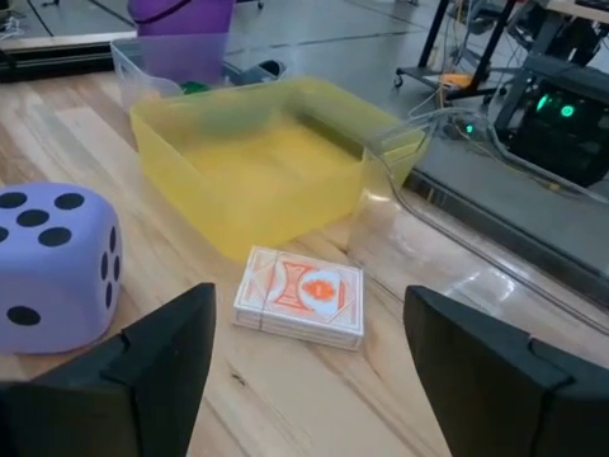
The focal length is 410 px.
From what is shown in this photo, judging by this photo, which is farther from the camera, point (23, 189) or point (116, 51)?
point (116, 51)

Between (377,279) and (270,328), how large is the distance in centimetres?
11.1

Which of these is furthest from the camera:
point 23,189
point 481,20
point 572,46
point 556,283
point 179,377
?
point 481,20

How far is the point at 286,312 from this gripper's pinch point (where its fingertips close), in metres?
0.180

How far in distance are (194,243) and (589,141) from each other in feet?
8.910

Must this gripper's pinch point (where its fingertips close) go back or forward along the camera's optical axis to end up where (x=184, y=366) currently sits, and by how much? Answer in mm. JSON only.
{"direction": "back", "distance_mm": 31}

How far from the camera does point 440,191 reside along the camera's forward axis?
45.8 centimetres

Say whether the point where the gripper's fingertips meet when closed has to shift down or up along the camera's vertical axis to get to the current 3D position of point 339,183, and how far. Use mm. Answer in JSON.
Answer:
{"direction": "up", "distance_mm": 57}

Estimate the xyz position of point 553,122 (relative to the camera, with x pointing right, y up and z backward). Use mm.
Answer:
(1448, 618, -2519)

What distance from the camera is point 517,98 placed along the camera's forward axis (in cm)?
281.1

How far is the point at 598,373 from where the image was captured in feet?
0.215

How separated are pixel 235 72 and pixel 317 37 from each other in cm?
384.0

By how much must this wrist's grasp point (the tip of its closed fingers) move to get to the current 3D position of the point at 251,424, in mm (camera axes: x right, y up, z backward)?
(-33, -95, -129)

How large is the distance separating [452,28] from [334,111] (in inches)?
146.37

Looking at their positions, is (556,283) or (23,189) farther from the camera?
(556,283)

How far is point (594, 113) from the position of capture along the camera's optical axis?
7.807 ft

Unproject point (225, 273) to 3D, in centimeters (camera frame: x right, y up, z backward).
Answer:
(-6.4, -3.6, -32.8)

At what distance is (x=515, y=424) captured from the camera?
68 millimetres

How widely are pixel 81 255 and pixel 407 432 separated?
0.216 meters

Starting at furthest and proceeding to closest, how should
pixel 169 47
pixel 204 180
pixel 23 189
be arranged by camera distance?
pixel 169 47, pixel 204 180, pixel 23 189

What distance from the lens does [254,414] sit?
0.799 feet

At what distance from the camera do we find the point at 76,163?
408 mm

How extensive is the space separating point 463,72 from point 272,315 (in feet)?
11.891

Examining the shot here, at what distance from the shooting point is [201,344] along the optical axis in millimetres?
89

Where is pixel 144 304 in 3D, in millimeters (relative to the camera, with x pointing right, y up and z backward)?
(-116, -54, -289)

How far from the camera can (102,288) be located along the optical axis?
235 millimetres

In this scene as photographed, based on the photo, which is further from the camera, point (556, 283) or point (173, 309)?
point (556, 283)
